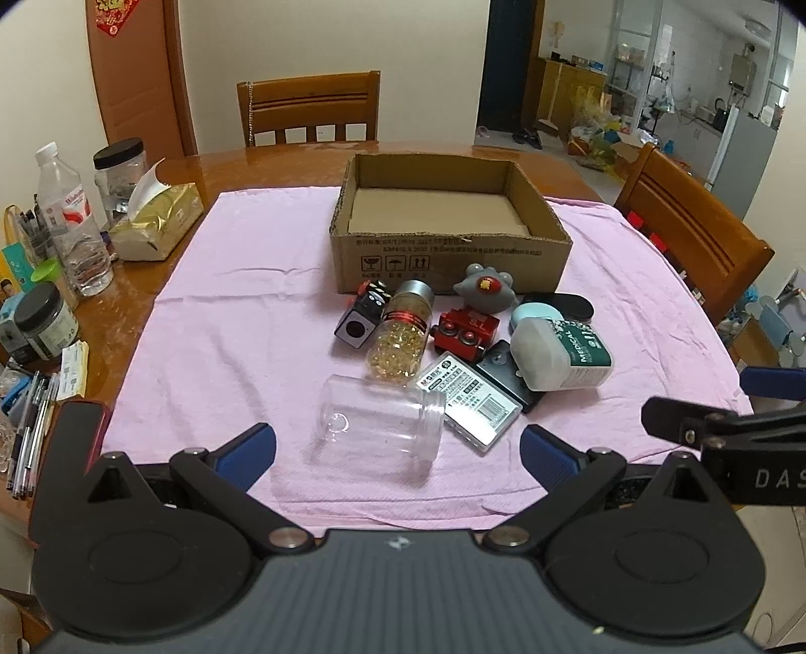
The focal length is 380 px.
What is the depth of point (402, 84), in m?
1.804
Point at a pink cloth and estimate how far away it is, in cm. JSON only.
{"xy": [236, 348], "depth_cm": 34.5}
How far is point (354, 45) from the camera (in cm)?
159.2
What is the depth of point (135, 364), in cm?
32.3
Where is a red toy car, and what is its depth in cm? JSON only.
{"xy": [466, 332], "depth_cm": 33.2}
